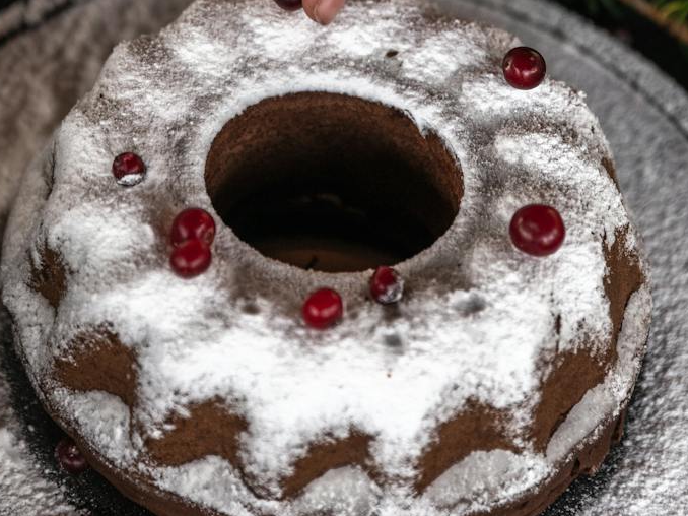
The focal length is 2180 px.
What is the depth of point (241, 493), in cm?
71.2
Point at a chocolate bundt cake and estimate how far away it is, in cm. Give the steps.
Location: (330, 284)
Edge pixels: (15, 206), (640, 358)
Size in pixels = √((640 − 15)² + (358 − 206)²) = 643 px
Actual size ≈ 21.5 cm
Depth = focal length × actual size / size in pixels = 2180 × 21.5 / 643 = 72.9 cm
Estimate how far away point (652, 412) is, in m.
0.765
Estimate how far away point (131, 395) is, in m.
0.722
